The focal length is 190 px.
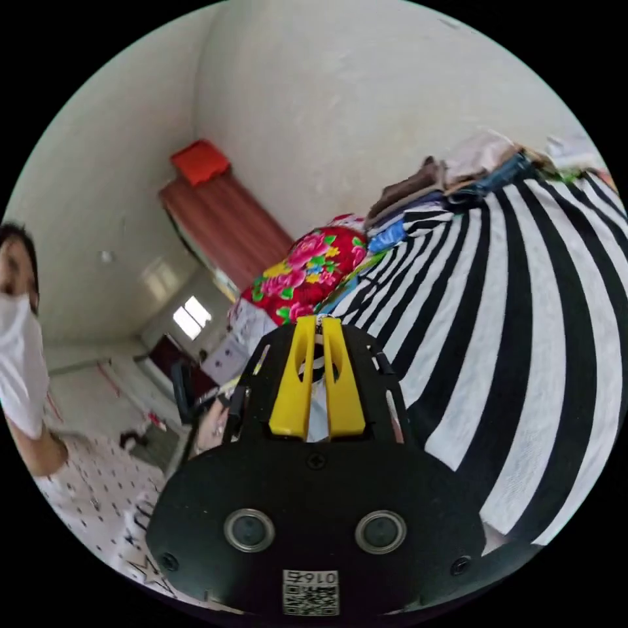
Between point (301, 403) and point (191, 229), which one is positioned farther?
point (191, 229)

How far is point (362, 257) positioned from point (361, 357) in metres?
1.054

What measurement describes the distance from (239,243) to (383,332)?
176.6 cm

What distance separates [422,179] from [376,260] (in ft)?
1.440

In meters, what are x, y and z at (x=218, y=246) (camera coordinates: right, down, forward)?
(-0.959, -0.727, 1.572)

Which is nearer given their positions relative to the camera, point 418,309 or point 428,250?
point 418,309

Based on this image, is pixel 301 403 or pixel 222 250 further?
pixel 222 250

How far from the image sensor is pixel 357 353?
8.9 centimetres

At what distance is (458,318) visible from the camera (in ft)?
0.721

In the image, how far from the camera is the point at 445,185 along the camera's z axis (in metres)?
0.491

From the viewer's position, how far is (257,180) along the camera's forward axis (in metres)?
1.538

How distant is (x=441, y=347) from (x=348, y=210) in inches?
53.10

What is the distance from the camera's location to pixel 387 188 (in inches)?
34.17

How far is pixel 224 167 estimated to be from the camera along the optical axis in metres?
1.503

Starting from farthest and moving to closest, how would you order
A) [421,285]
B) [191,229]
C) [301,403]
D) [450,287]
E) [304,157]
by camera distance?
[191,229] > [304,157] > [421,285] > [450,287] > [301,403]

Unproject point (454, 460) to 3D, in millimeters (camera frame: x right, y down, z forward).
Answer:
(126, 127, 110)

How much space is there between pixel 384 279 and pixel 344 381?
0.557 m

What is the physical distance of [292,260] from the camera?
1205 millimetres

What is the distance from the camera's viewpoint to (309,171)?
116.2 cm

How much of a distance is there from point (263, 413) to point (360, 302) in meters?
0.521

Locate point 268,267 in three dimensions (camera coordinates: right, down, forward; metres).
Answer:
(-0.476, -0.532, 1.752)

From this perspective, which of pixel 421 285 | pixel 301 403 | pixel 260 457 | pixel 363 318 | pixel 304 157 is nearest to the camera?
pixel 260 457

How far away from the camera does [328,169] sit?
41.83 inches
